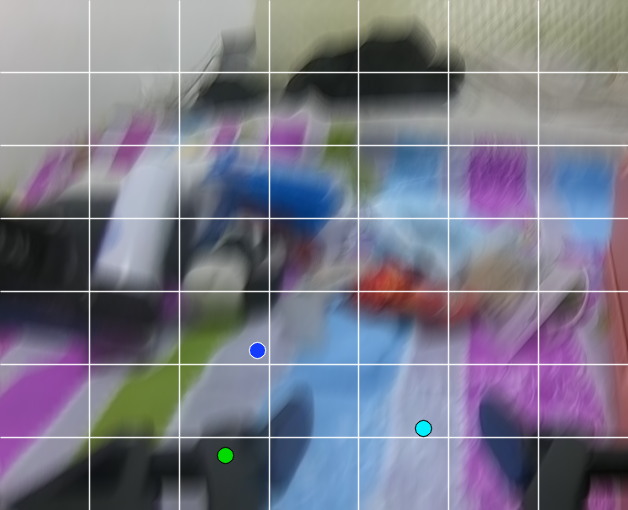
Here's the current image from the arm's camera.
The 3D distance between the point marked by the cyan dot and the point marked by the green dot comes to 18 centimeters.
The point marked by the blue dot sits 33 centimeters from the camera.
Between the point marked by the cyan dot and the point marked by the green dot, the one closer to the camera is the point marked by the green dot.
